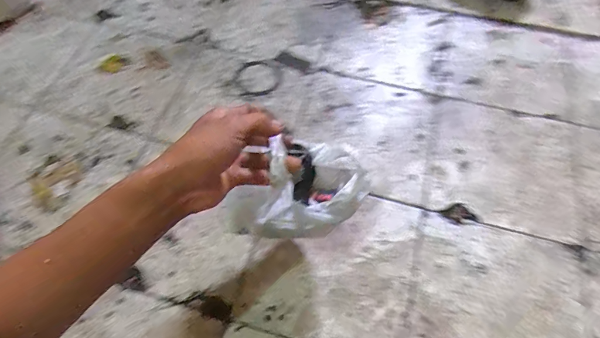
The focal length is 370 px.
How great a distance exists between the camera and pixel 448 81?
0.911 metres

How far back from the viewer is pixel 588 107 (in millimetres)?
864

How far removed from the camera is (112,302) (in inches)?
26.21

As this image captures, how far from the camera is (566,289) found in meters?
0.661

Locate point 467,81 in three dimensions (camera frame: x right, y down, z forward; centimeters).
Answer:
(41.0, -21.2, 90.9)

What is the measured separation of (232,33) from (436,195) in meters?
0.650

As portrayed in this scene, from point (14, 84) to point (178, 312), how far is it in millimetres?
785

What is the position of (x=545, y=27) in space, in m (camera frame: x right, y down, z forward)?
(0.667, -0.383, 1.011)

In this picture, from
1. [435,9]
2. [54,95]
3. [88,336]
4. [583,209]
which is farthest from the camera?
[435,9]

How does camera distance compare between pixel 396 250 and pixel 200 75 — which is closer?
pixel 396 250

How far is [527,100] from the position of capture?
884 millimetres

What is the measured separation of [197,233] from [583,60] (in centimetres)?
102.4

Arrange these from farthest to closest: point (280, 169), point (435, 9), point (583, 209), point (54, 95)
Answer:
point (435, 9) → point (54, 95) → point (583, 209) → point (280, 169)

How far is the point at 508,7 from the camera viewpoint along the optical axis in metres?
1.028

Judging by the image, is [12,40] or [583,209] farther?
[12,40]

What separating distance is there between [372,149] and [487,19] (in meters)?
0.558

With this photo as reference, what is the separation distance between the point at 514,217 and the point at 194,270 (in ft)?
2.052

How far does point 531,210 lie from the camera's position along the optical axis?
74.0 centimetres

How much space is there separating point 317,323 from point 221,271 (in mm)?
196

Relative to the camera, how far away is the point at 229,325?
646 mm

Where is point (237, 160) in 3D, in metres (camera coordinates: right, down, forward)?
(-0.067, -0.009, 0.399)

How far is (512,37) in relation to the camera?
983 millimetres

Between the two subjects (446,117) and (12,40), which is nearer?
(446,117)
